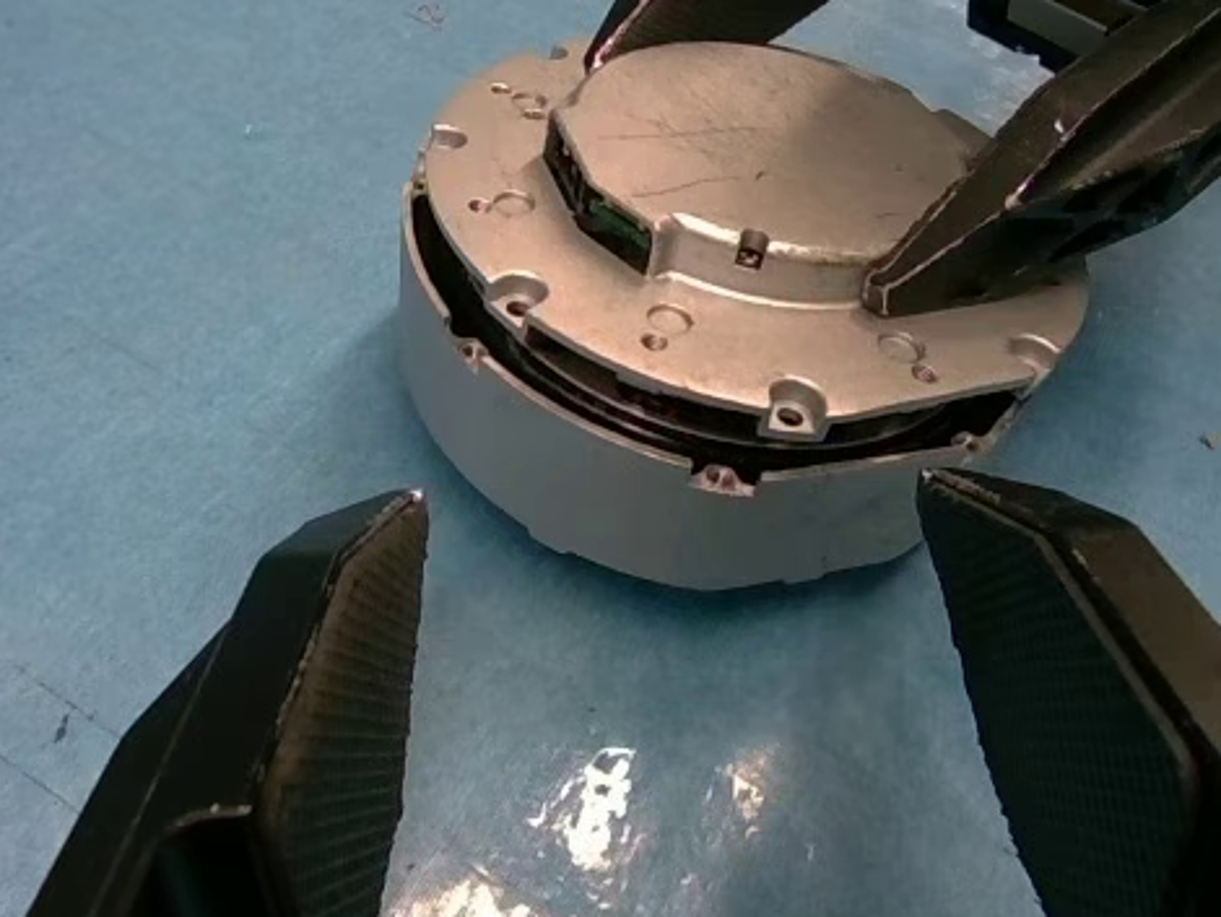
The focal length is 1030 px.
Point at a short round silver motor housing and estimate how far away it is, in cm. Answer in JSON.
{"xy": [648, 362], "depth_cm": 11.2}
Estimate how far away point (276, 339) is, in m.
0.159
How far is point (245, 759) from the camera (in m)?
0.064
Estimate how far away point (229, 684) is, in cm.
7.0
